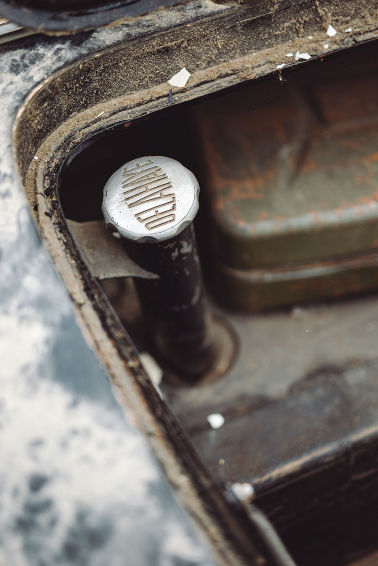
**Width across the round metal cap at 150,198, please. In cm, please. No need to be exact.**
The physical width of the round metal cap at 150,198 comes out to 7cm.

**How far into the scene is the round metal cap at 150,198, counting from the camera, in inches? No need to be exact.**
The estimated depth of the round metal cap at 150,198 from the camera is 14in.

